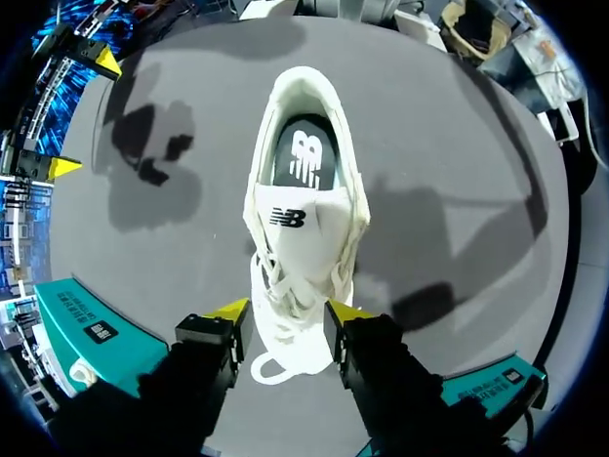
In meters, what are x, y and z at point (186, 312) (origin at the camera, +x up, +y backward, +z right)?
(-0.121, -0.241, -0.165)

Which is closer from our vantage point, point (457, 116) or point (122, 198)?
point (457, 116)

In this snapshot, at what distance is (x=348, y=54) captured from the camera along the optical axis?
0.751 feet

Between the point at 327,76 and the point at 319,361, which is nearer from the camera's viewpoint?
the point at 319,361

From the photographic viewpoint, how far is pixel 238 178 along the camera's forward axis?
0.24 meters

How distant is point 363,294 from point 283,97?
0.22 m

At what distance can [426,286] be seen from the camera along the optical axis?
22.9cm

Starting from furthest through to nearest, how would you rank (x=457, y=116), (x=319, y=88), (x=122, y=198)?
1. (x=122, y=198)
2. (x=457, y=116)
3. (x=319, y=88)

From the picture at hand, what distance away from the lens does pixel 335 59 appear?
0.23 meters

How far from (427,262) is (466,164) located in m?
0.16

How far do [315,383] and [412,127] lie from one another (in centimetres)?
37.9

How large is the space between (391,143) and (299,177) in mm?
136

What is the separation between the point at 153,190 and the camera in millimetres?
242

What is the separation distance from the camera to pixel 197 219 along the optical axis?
23.9 centimetres

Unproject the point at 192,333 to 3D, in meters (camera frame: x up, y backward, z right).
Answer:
(-0.040, -0.062, -0.041)

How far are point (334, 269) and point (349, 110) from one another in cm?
20.5

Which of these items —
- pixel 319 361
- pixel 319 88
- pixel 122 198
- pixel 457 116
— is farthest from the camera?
pixel 122 198

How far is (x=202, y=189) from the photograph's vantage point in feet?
0.78

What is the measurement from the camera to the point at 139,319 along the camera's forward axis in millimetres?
244

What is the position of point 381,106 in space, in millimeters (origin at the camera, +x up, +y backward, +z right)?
(162, -229, 104)

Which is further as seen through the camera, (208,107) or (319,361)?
(208,107)

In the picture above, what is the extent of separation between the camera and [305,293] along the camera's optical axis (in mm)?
140

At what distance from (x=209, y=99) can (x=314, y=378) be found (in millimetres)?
430
